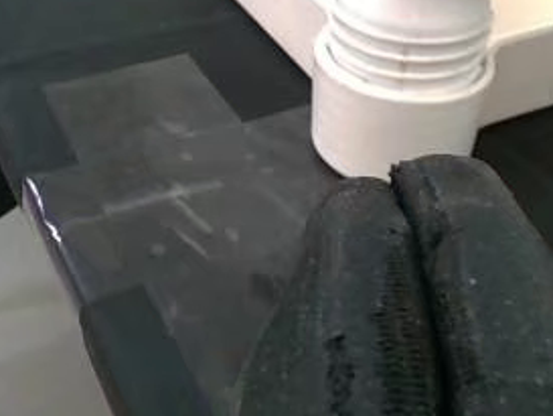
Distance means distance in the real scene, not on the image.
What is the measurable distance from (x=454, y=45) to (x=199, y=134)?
91mm

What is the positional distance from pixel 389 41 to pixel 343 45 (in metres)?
0.02

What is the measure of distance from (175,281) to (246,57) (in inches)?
4.42

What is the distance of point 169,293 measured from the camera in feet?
0.71

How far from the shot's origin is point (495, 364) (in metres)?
0.06

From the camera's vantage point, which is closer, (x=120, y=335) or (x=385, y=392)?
(x=385, y=392)

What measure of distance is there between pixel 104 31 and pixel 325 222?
250 mm

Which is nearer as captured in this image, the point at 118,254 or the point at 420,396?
the point at 420,396

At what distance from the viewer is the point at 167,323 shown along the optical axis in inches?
8.25

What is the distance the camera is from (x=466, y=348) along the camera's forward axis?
0.07 meters

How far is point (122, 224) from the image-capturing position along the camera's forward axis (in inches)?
9.28

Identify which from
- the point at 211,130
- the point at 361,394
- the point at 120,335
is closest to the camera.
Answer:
the point at 361,394

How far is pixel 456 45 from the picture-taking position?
21.6 cm

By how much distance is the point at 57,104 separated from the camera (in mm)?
278

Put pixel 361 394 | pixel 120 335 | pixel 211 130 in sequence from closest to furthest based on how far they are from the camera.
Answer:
pixel 361 394 → pixel 120 335 → pixel 211 130

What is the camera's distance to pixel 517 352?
0.06 m

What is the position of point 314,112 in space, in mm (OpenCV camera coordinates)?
(12, -30, 252)

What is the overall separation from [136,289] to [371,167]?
0.245 feet

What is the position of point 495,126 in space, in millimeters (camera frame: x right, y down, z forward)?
(74, -28, 272)

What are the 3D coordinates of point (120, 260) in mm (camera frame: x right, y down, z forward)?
(-41, 13, 225)

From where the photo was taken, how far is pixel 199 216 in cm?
23.8

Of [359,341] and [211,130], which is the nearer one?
[359,341]

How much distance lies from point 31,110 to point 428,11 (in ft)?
0.46
